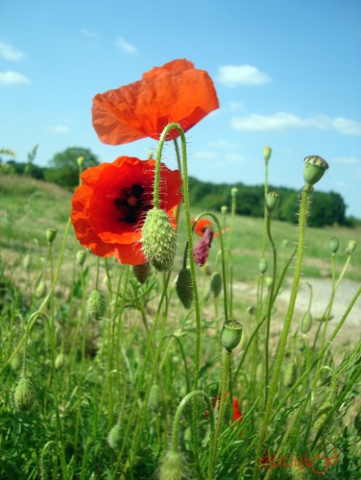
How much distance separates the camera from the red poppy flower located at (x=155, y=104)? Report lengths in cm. Somewhere near 31.6 cm.
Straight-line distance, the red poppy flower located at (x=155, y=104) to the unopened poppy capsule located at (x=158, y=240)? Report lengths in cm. About 7.1 cm apart.
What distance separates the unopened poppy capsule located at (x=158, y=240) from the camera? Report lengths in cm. Roughly 27.6 cm.
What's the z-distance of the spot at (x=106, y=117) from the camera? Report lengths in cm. That's 33.3 cm.
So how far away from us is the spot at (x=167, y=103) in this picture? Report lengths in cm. The spot at (x=167, y=103) sits about 31.5 cm away.
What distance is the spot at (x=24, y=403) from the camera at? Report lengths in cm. 32.9 cm.
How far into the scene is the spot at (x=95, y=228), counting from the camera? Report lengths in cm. Estimated at 33.1 cm.
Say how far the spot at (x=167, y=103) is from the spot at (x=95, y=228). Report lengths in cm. It's about 6.5 cm.
